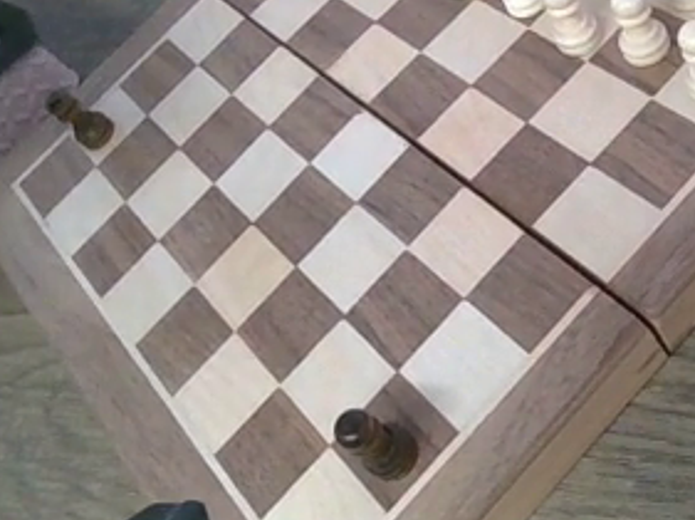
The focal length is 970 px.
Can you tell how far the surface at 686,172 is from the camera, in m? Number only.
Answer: 0.277
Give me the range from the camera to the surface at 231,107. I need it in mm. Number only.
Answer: 397
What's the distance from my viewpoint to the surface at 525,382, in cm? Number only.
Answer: 27.3
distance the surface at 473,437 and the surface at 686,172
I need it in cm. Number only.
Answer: 10.0
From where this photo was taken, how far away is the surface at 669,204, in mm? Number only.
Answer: 275
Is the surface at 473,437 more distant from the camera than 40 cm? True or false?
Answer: False.
